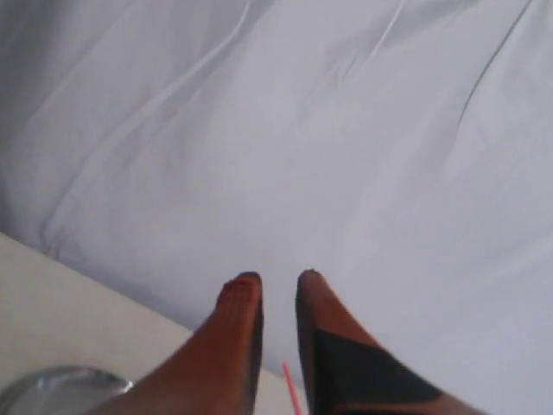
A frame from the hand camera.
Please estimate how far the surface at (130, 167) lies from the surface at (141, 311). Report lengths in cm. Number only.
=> 24.7
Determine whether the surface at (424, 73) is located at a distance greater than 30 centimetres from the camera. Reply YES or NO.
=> YES
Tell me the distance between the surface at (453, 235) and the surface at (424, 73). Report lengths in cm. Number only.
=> 37.6
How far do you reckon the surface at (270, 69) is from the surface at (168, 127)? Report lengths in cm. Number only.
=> 18.2
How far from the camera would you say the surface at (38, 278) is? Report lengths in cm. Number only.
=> 59.2
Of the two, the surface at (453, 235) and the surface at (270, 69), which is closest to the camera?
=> surface at (270, 69)
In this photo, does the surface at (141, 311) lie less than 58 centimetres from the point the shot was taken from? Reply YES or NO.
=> NO
